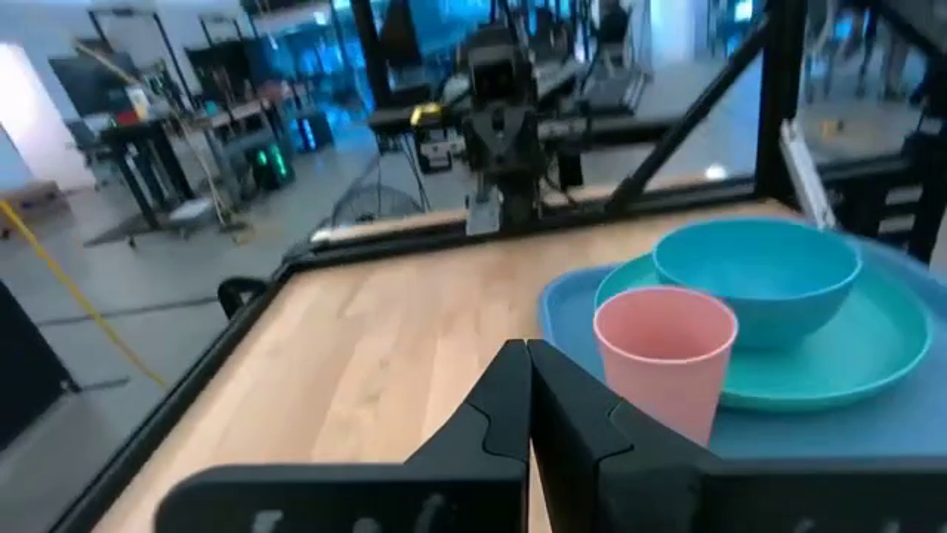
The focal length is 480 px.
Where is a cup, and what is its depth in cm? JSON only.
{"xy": [666, 326], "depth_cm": 33.4}
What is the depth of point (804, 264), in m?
0.419
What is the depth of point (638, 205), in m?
0.720
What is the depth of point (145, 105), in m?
3.486
